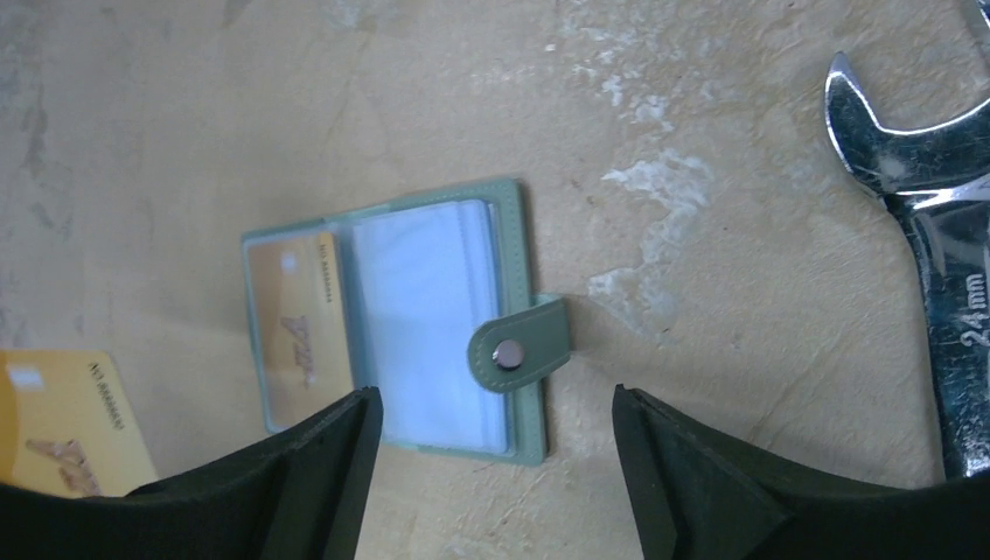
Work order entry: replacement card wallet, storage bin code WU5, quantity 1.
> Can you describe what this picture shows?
A grey-green card holder with clear pockets lies on a stained, beige surface, with a yellow card on the left, a shiny metal spanner on the right and dark gripper fingers at the bottom.
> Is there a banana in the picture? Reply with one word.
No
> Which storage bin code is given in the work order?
Bin code WU5
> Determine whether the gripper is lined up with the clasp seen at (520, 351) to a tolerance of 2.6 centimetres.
Yes.
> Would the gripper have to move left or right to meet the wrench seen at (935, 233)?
Right.
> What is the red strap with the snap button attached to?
The strap with the snap button is grey-green, not red, and it is attached to the card holder.
